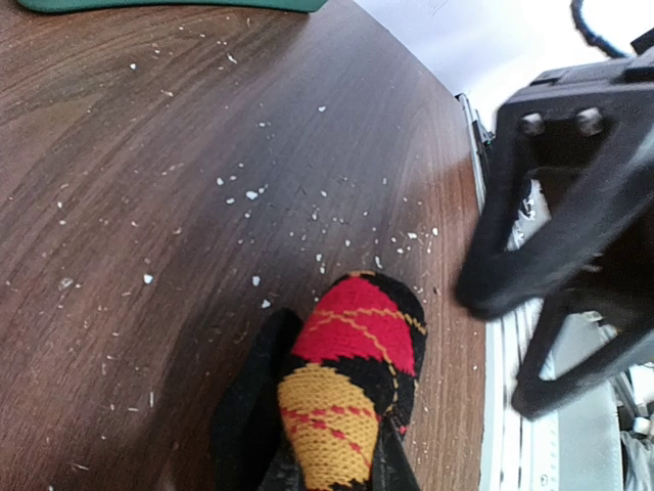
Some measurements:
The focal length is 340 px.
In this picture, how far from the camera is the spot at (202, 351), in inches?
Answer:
I'd estimate 4.1 in.
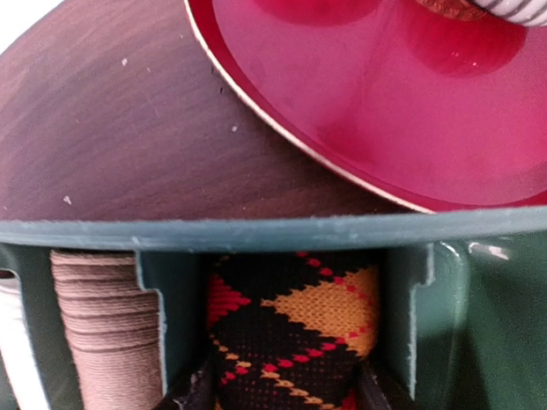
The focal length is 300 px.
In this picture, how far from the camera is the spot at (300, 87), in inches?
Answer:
I'd estimate 5.2 in.
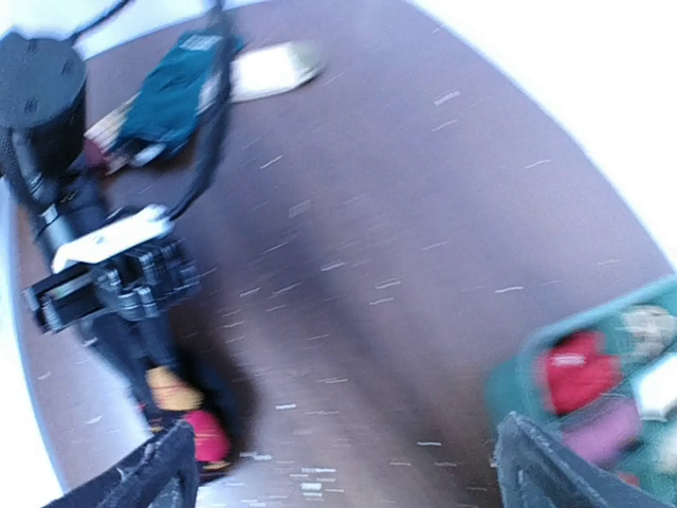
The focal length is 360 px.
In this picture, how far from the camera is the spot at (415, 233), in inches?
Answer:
I'd estimate 12.8 in.
